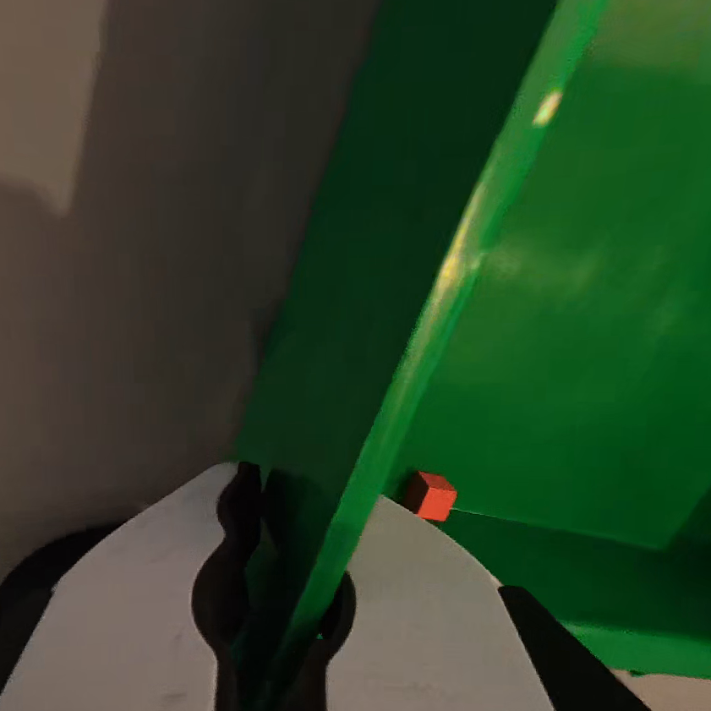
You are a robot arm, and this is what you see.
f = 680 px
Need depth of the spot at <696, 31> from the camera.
18.0 cm.

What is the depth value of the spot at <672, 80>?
18.2 cm.

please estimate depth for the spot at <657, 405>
21.4 cm.

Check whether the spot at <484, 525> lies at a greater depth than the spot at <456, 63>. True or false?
True.

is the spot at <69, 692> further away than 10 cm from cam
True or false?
False.

